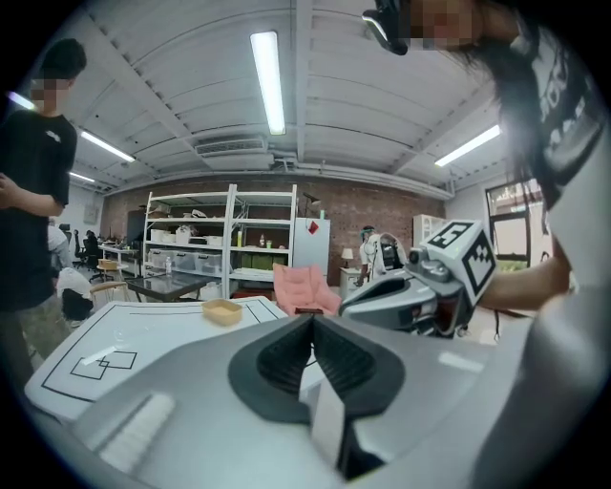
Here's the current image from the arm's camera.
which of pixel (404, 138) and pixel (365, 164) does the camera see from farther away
Pixel (365, 164) is more distant.
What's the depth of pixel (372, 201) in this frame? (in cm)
About 291 centimetres.
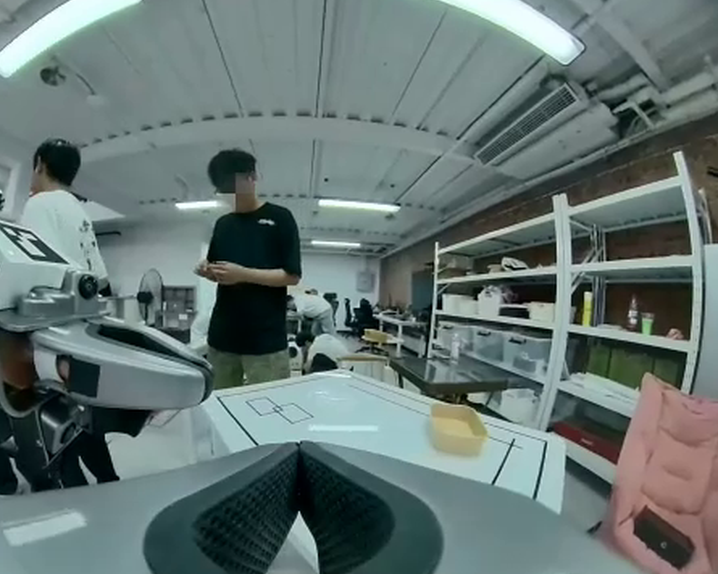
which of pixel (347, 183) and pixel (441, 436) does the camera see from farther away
Pixel (347, 183) is more distant.
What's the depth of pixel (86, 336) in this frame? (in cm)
About 8 centimetres.
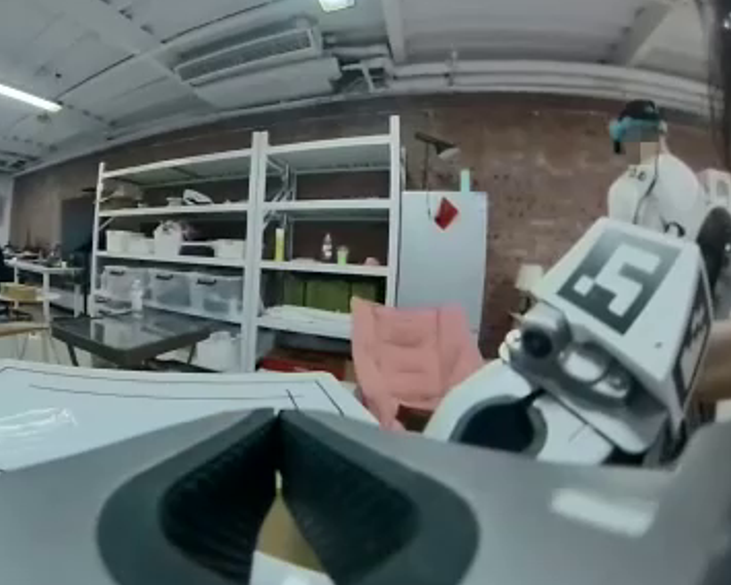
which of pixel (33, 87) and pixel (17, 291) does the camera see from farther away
Pixel (33, 87) is more distant.
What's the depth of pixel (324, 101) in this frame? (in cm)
About 258 centimetres.
